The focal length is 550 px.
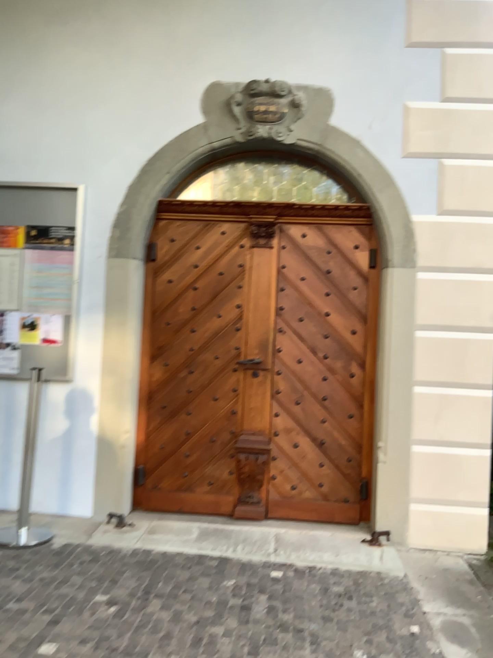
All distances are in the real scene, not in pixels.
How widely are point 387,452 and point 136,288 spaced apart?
6.55ft

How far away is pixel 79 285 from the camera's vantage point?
3.73m

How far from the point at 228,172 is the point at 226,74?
65 cm

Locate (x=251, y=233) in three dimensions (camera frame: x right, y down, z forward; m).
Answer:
(0.04, -0.61, 3.86)

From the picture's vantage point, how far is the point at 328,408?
3.79 meters

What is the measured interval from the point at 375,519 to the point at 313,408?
81cm

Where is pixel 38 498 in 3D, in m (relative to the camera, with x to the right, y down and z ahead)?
(-1.38, 1.17, 3.66)

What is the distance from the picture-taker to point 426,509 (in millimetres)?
3541

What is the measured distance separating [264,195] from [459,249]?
138cm

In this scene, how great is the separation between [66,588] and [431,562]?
7.18ft

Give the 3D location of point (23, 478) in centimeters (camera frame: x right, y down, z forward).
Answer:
(-148, 104, 366)

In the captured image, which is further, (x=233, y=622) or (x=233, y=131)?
(x=233, y=131)

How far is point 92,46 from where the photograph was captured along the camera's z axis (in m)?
3.86

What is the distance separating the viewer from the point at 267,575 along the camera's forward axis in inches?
124

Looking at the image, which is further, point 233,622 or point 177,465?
point 177,465

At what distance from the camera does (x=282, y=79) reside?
12.4ft

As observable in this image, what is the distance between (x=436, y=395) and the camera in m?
3.57

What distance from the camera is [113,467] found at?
376 cm

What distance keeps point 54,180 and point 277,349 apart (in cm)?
193

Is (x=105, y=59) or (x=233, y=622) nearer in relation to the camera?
(x=233, y=622)

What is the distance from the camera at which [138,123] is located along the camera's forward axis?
3.79m
